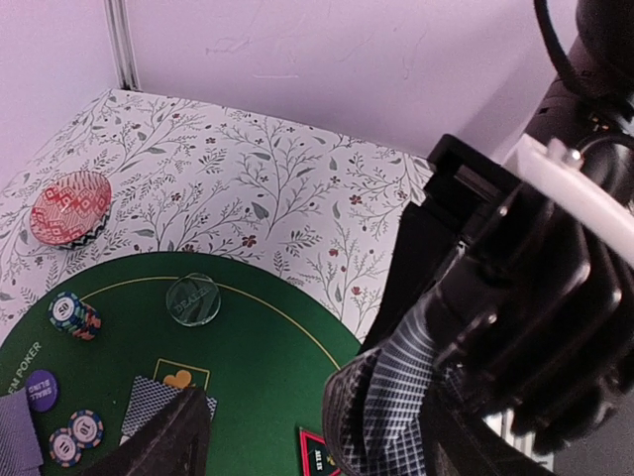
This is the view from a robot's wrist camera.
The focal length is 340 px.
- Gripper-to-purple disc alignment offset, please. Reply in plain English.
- 11.4 inches left and 6.5 inches down should do it.
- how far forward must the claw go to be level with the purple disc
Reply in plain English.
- The purple disc is 3.8 inches ahead.
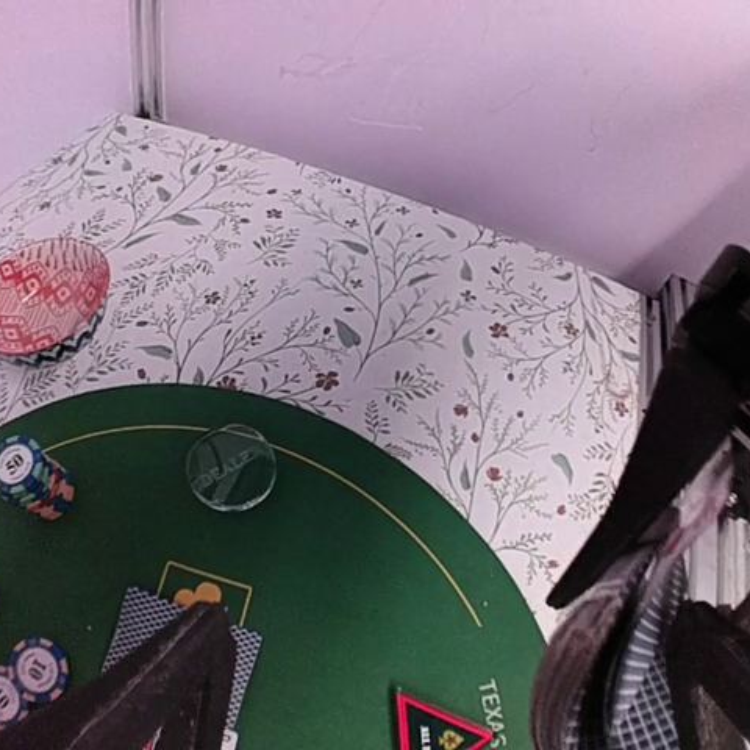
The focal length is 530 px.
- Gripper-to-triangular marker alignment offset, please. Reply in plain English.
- 0.5 inches left and 8.2 inches down should do it.
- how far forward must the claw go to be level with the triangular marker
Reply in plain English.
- The triangular marker is 3.2 inches ahead.
